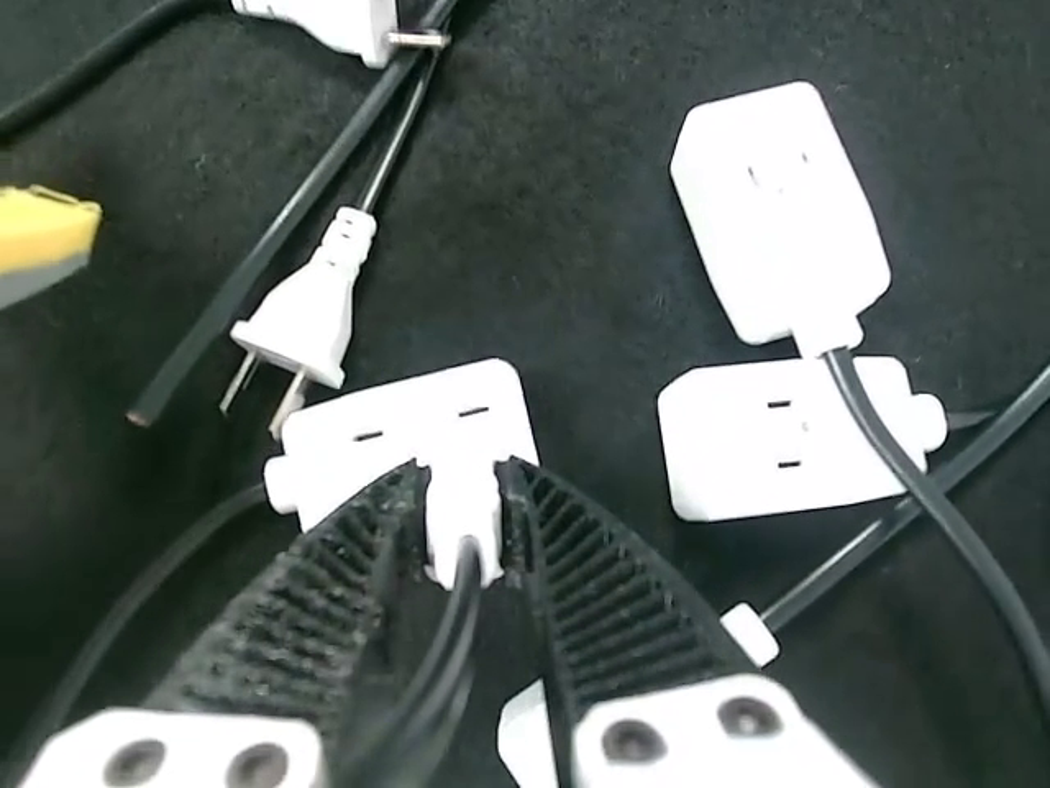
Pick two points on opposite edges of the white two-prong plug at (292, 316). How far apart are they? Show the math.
Physical span ≈ 2.0 cm
Edge pixels: (257, 309), (351, 330)
Span in the image = √((351 - 257)² + (330 - 309)²) = 96 px
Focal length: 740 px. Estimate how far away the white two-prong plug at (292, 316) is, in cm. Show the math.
Depth = focal length · physical span / span in the image = 740 · 2.0 / 96 = 15.4 cm
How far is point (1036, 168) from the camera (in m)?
0.175
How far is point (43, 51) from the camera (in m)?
0.178
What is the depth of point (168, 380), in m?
0.144
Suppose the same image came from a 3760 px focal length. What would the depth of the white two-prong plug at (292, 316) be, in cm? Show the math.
Depth = focal length · physical span / span in the image = 3760 · 2.0 / 96 = 78.3 cm
